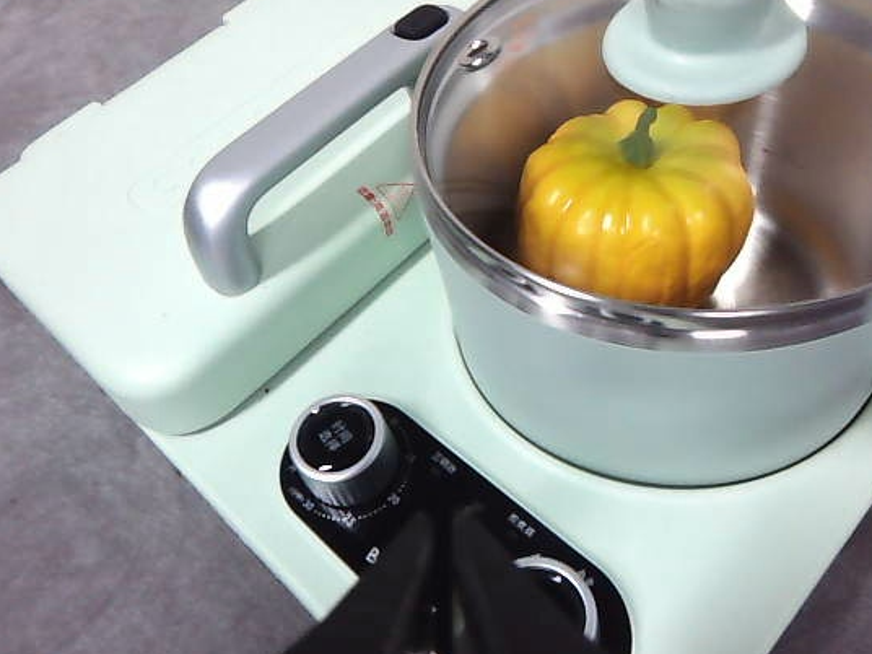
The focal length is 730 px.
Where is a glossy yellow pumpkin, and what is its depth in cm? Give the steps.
Location: (638, 200)
Endpoints: (520, 183), (752, 217)
Size in pixels = sqrt((752 - 520)^2 + (217 - 183)^2) = 234 px
Physical size: about 7.9 cm
Depth = focal length * physical size / size in pixels = 730 * 7.9 / 234 = 24.6 cm
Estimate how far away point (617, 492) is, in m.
0.238
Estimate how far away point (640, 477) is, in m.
0.235
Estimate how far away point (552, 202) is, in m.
0.251
